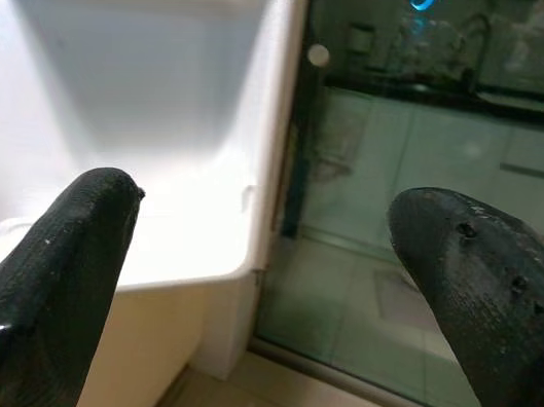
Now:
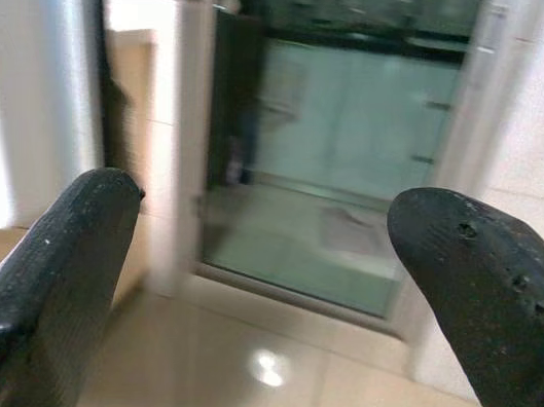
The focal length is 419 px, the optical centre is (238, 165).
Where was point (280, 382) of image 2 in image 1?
out of view
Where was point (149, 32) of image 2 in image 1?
hidden
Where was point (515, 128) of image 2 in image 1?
out of view
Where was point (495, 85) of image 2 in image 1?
out of view
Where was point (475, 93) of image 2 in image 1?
out of view
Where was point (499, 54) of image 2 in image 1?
out of view
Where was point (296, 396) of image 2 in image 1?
out of view
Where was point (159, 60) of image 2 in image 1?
hidden
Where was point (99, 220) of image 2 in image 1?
on the gripper
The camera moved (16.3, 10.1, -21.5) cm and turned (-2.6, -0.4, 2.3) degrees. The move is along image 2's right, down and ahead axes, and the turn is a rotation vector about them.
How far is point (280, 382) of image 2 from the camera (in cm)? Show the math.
In image 1: out of view, so can't triangulate
Estimated depth ≈ 101.3 cm
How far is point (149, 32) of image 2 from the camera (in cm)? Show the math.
In image 1: hidden, so can't triangulate
Estimated depth ≈ 105.2 cm
